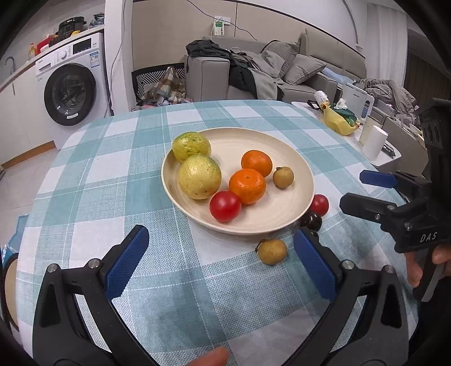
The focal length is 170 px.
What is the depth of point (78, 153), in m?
0.301
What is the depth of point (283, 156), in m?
0.288
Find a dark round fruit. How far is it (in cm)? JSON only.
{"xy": [310, 219], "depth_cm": 18.8}
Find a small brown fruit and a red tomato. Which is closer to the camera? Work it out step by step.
Small brown fruit: at (271, 250), depth ≈ 15.6 cm
Red tomato: at (224, 203), depth ≈ 18.8 cm
Depths: 15.6 < 18.8
Answer: small brown fruit
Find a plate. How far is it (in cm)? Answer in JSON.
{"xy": [279, 207], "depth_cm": 22.1}
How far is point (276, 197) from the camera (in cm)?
23.5
